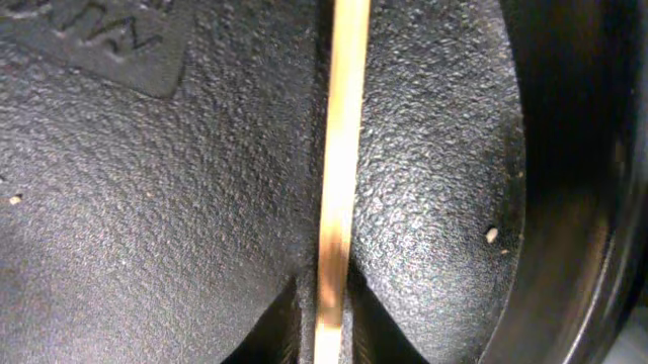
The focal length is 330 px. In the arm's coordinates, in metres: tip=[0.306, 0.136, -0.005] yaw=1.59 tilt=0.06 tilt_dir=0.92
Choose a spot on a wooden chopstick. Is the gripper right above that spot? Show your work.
Wooden chopstick: at (340, 151)
Where the gripper would land: (320, 301)
Offset right in the image ≈ 0.004 m
Offset up in the image ≈ 0.048 m
Image right, in the arm's axes = (cos(yaw), sin(yaw)) = (cos(1.59), sin(1.59)) = (-0.019, 1.000)
Image up, in the arm's axes = (-sin(yaw), cos(yaw)) = (-1.000, -0.019)
Move = offset right * image right + offset up * image up = 0.004 * (-0.019, 1.000) + 0.048 * (-1.000, -0.019) = (-0.048, 0.003) m
Goal = tip + move = (0.306, 0.136) + (-0.048, 0.003) = (0.258, 0.139) m
Length of the move = sqrt((-0.048)^2 + 0.003^2) = 0.048 m
Lined up (within 0.02 m)? 0.048 >= 0.02, so no
